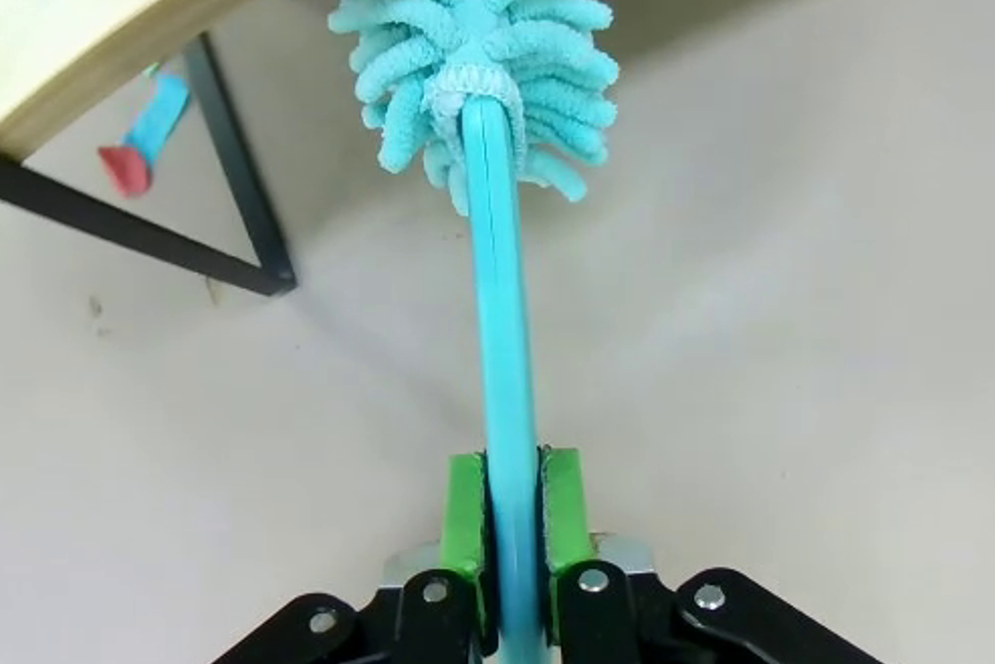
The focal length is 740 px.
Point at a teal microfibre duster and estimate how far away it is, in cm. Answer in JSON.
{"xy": [463, 1], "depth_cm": 14.8}
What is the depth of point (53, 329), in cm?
29.0
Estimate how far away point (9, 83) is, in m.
0.115
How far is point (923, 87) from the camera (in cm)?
23.8
